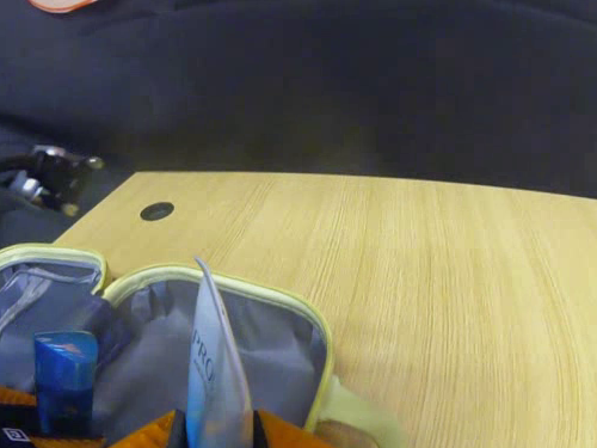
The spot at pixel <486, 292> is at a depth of 39.5cm.
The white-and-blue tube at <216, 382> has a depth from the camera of 10.8cm.
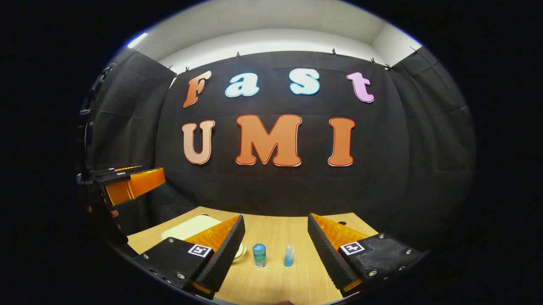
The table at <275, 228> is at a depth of 65.5cm.
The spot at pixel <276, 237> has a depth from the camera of 57.3cm.
